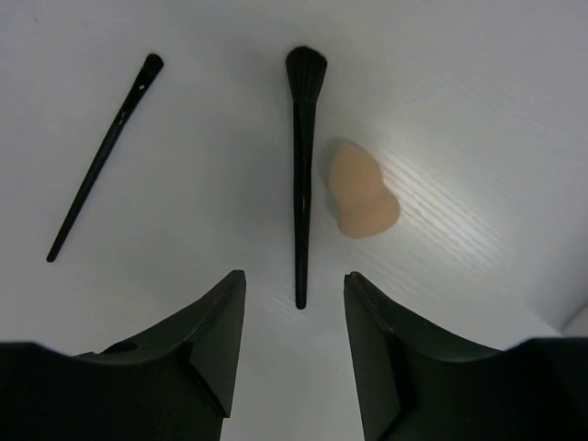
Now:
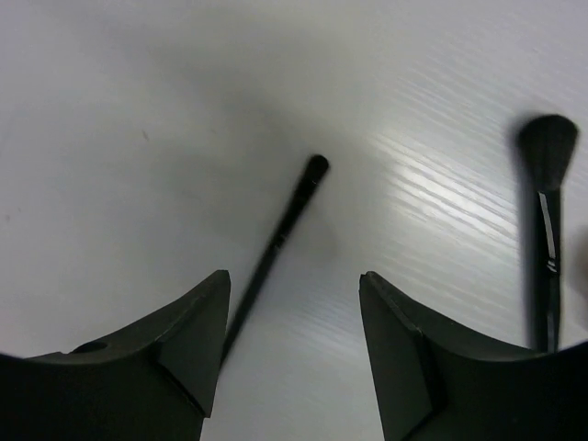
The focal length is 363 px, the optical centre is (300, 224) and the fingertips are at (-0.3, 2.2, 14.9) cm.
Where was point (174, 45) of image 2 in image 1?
out of view
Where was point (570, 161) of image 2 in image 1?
[319, 83]
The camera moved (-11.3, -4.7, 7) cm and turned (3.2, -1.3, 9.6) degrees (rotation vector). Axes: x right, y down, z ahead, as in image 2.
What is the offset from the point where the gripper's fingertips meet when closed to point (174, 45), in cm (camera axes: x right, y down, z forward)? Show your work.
Match in image 1: out of view, so can't triangulate
Depth by eye: about 16.4 cm
Right of the camera: about -5.8 cm
Down from the camera: about -8.2 cm
From the fingertips = (right, down, depth) - fingertips = (-5.8, -8.2, 16.4) - (-0.3, 2.2, 14.9) = (-5.5, -10.4, 1.5) cm
Would closing now pinch that exact spot? no
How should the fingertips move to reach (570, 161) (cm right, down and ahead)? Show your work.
Match in image 1: (319, 83)
Lens distortion: small
Corrected for the turn = (319, 83) rotated by (-3.2, 1.3, -9.6) degrees = (305, 104)
Shift in x = 305 - 570 = -265 px
Pixels from centre = 305 - 300 = 5 px
Depth = (focal length * move right - pixels from centre * move ahead) / shift = (363 * (-11.3) - 5 * 7) / (-265) = (-4101.9 - 35) / (-265) = -4136.9 / (-265) = 15.6 cm
Right of the camera: about 11.8 cm
Down from the camera: about -2.8 cm
From the fingertips = (right, down, depth) - fingertips = (11.8, -2.8, 15.6) - (-0.3, 2.2, 14.9) = (12.1, -5.0, 0.7) cm
Would closing now pinch that exact spot? no
